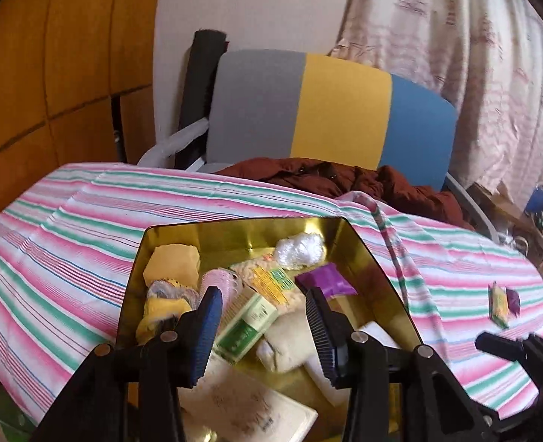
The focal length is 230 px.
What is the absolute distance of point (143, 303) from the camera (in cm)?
21.0

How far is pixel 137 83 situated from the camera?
0.95 meters

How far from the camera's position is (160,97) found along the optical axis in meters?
1.15

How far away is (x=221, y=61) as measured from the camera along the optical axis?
0.84m

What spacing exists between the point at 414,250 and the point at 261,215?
0.958 ft

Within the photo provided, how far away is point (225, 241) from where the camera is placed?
0.31 metres

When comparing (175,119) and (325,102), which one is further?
(175,119)

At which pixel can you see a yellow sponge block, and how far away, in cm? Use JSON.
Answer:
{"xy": [173, 265], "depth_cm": 24.6}

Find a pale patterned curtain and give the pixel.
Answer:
(457,42)

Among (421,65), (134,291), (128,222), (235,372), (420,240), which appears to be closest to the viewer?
(235,372)

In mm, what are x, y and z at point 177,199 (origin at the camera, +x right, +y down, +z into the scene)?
(-175, -41, 408)

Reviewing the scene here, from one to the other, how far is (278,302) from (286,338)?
6.5cm

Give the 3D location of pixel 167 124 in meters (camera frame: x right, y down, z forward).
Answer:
(-0.645, -0.610, 1.262)

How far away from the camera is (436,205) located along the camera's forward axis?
1.648 ft

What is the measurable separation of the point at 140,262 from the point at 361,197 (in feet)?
1.47

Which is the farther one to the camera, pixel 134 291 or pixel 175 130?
pixel 175 130

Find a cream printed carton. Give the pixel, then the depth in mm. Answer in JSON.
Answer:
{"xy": [246, 415], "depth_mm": 113}

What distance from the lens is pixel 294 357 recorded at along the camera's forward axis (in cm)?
16.4

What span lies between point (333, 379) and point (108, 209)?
457 millimetres

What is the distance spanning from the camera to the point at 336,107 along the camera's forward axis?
2.721 ft
